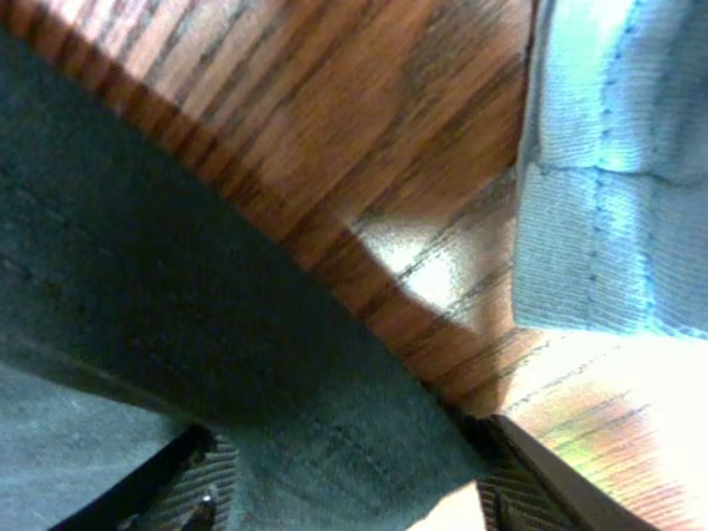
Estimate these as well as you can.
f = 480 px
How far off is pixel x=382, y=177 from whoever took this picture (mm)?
It's roughly 63 millimetres from the lens.
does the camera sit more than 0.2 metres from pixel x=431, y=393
No
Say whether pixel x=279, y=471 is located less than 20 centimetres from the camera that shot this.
Yes
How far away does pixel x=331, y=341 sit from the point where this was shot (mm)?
It's about 74 millimetres away.
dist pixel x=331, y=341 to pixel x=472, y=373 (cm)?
I'd say 3.0 centimetres.
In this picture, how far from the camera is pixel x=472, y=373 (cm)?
Approximately 8.9 centimetres.
